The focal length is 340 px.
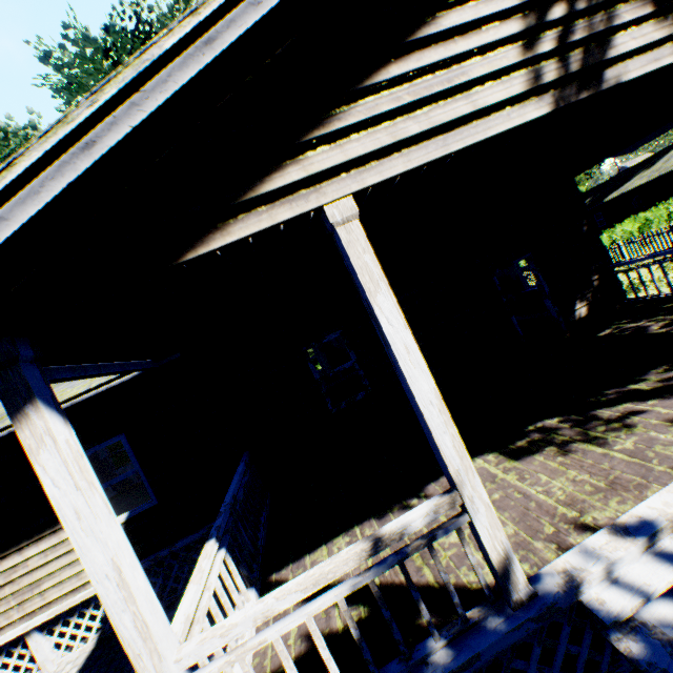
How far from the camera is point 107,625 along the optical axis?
22.0 ft

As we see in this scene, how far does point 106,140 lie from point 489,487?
497 centimetres

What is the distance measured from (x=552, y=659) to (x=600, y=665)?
46cm

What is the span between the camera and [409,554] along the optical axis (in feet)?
8.43

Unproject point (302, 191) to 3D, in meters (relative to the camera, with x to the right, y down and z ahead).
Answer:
(-0.25, -1.08, 2.51)

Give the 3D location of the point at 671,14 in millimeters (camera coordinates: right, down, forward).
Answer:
(3058, -2943, 3072)

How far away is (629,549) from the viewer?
2650 millimetres

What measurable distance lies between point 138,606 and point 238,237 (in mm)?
2585

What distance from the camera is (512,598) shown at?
2609mm

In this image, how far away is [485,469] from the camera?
4.64 metres

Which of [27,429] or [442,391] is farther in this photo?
[442,391]

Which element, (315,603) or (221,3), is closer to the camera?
(221,3)

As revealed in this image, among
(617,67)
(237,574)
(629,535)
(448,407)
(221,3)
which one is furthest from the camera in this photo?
(448,407)

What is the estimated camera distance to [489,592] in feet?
8.73

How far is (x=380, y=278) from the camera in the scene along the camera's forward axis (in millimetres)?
2570

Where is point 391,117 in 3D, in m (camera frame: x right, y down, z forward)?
(0.43, -1.72, 2.63)

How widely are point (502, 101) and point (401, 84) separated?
0.87 meters

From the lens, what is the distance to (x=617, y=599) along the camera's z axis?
244 centimetres

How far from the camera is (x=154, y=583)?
8000 millimetres

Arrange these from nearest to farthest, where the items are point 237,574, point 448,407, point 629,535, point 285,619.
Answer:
point 285,619, point 629,535, point 237,574, point 448,407

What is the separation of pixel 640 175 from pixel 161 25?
42682 millimetres

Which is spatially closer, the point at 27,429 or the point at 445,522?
the point at 27,429

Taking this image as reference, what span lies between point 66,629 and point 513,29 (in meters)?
11.4
